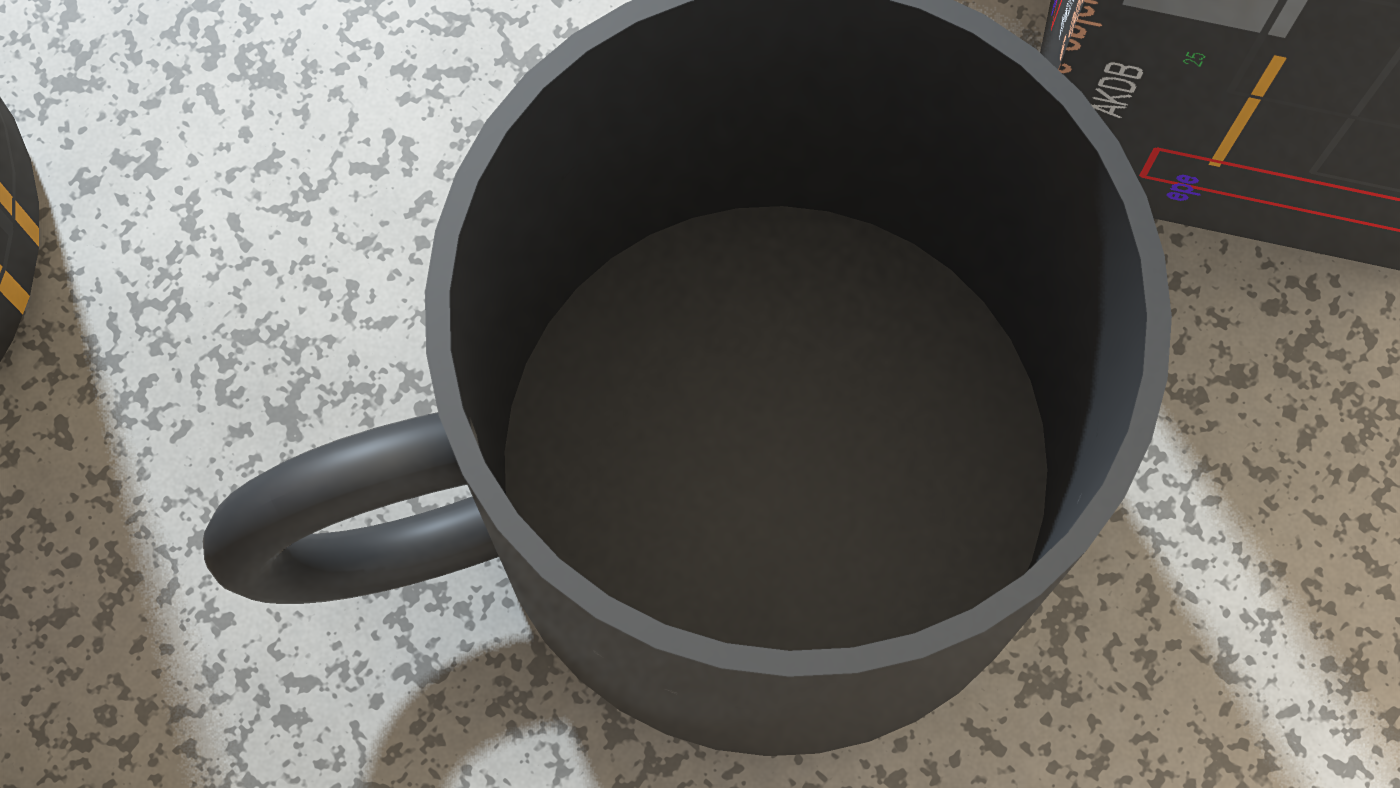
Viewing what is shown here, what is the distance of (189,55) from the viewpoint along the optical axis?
1.197 ft

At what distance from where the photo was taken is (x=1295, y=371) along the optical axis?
0.350m

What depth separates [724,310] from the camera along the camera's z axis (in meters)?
0.348

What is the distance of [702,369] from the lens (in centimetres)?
34.6

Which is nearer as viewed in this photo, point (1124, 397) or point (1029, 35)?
point (1124, 397)

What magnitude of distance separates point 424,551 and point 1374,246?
6.20 inches

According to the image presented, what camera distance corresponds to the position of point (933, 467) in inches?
13.44

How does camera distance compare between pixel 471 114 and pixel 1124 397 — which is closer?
pixel 1124 397

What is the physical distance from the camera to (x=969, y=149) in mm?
306

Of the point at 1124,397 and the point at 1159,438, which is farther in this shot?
the point at 1159,438

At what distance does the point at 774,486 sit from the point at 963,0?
91mm

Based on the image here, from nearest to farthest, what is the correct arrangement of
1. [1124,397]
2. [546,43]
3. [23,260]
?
1. [1124,397]
2. [23,260]
3. [546,43]

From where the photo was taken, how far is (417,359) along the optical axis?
1.150 ft

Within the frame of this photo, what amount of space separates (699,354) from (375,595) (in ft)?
0.208

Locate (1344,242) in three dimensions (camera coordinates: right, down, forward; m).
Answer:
(0.103, -0.024, 0.348)

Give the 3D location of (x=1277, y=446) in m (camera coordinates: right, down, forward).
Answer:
(0.092, 0.008, 0.347)

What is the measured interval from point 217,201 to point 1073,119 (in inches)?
5.99

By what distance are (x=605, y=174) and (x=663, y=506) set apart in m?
0.055

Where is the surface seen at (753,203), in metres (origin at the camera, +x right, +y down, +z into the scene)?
(0.009, -0.031, 0.351)

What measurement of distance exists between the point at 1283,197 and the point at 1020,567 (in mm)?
70

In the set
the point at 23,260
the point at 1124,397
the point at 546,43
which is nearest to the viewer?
the point at 1124,397

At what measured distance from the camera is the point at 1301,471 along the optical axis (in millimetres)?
345

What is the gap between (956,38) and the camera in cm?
27.9
